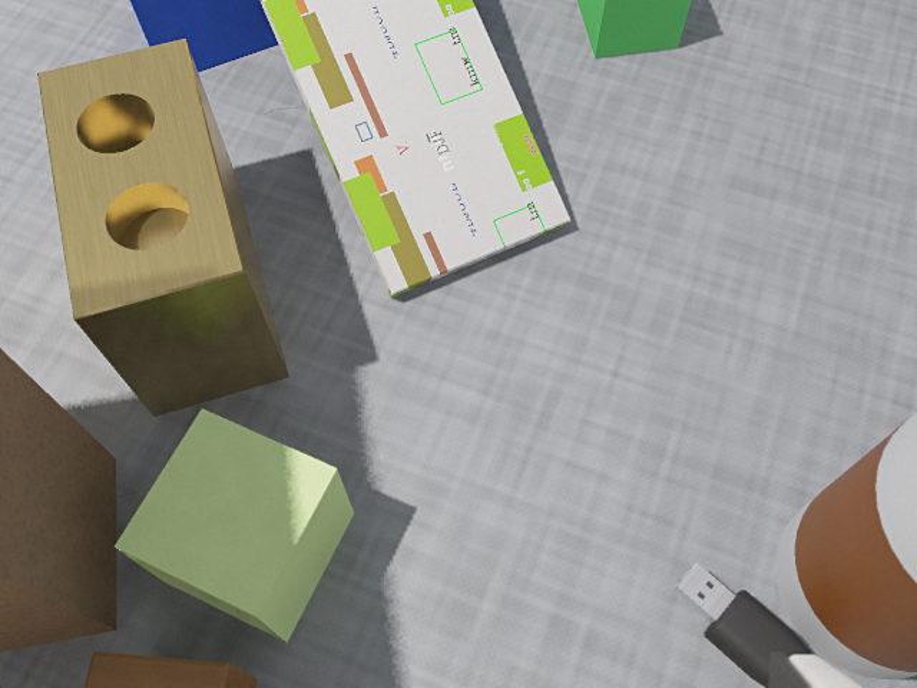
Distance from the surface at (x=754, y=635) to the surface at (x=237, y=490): 126 mm
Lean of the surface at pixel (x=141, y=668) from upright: 90 deg
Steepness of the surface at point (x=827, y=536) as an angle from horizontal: 90 deg
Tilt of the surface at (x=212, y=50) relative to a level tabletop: 90 deg
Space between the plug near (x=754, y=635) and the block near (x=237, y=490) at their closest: 84 mm
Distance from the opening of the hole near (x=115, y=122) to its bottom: 18 mm
